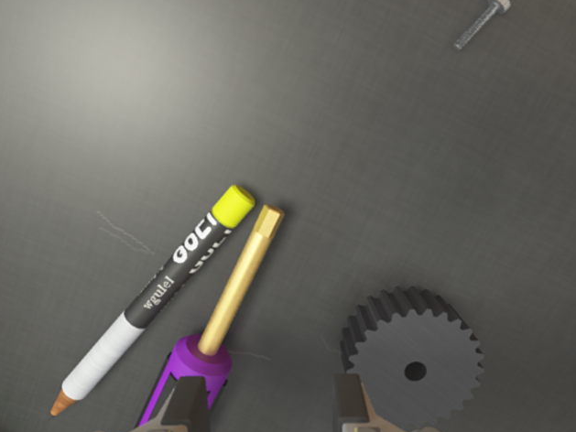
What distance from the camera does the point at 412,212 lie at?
164 mm

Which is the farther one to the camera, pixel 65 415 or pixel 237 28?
pixel 65 415

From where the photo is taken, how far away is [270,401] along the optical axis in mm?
185

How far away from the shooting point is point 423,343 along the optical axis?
0.512ft

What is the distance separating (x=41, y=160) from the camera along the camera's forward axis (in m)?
0.157

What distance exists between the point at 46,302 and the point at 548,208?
205 mm

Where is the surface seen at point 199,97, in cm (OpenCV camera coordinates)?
(-3.2, -4.3, 15.2)

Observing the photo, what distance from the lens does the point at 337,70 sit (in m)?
0.150

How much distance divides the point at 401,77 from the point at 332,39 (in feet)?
0.092

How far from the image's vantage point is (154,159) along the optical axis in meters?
0.158

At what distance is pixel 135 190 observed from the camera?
16.0cm

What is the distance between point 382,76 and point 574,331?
135 mm

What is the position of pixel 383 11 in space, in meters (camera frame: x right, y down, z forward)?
(0.033, -0.071, 0.145)

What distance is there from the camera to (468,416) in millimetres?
189

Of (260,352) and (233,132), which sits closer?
(233,132)

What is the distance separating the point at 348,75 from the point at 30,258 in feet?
0.467

